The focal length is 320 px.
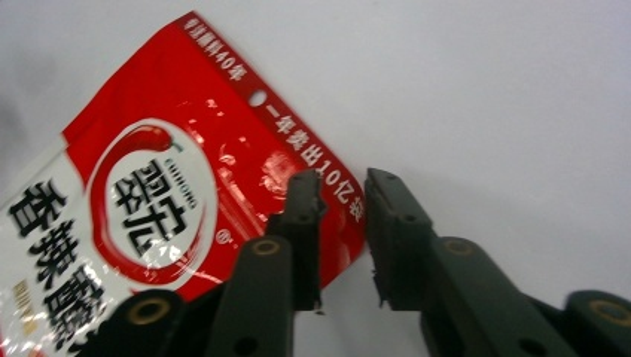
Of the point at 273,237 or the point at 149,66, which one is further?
the point at 149,66

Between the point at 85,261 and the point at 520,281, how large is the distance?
0.171 metres

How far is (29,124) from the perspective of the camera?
19.7 centimetres

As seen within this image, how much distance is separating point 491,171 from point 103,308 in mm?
160

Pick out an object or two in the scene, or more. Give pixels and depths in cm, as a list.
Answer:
- pouch (162, 185): 14.2 cm

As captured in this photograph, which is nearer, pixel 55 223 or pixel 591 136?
pixel 591 136

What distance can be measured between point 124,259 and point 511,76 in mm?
168

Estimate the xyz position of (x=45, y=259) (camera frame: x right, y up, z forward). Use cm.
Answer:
(-12.5, -3.8, 14.9)

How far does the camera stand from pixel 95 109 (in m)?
0.173

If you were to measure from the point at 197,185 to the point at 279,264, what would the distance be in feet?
0.275

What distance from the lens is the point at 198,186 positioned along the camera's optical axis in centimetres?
13.6

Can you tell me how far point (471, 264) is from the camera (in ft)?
0.208

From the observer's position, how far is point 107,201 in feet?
0.491

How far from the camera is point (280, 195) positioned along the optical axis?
125 millimetres

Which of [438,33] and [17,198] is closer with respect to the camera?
[438,33]

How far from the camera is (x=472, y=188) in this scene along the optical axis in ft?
0.355

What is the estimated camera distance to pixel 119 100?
0.167 m

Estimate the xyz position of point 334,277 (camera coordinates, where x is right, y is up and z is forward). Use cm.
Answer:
(0.7, -3.5, 11.4)
